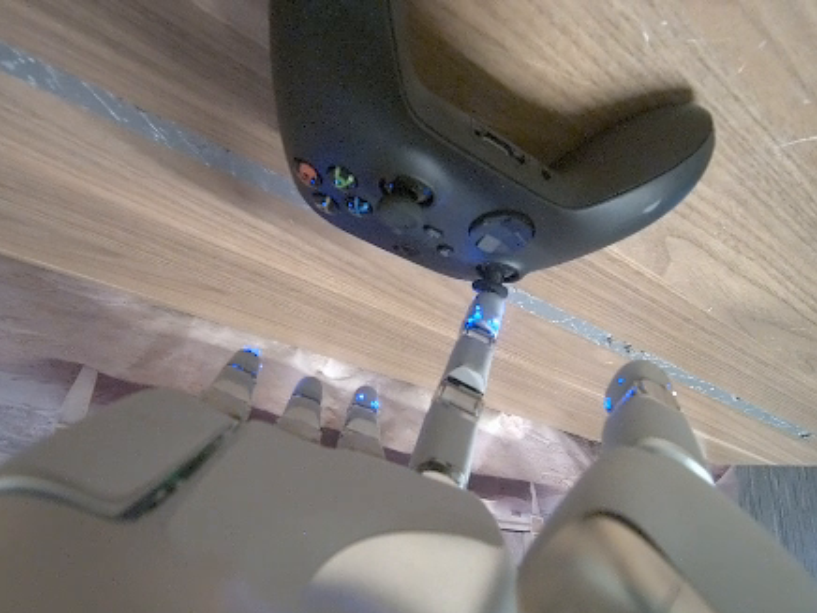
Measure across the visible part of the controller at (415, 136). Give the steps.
Physical size ≈ 13.4 cm
Edge pixels: (276, 89), (655, 218)
Apparent size = √((655 - 276)² + (218 - 89)²) = 400 px
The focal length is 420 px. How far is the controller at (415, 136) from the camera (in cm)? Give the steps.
Distance from the camera = focal length × physical size / apparent size = 420 × 13.4 / 400 = 14.1 cm
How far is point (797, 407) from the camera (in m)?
0.43
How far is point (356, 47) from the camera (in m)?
0.10
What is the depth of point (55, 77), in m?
0.18
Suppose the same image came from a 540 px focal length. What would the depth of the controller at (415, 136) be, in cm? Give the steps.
Distance from the camera = focal length × physical size / apparent size = 540 × 13.4 / 400 = 18.1 cm
